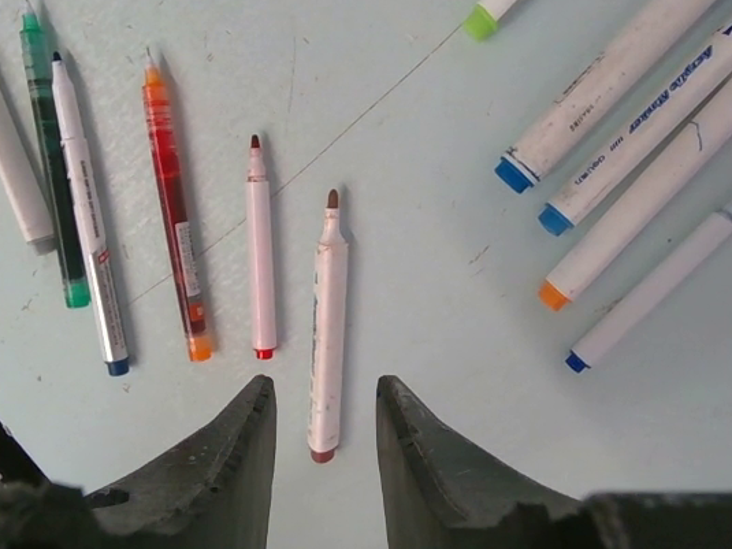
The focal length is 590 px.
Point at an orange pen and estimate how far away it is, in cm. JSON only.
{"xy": [158, 110], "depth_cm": 22.1}
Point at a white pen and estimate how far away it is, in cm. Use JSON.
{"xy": [77, 152], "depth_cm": 23.2}
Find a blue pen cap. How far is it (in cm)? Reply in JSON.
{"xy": [553, 221], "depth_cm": 20.5}
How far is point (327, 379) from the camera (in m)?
0.236
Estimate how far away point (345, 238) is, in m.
0.229
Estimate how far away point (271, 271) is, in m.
0.234
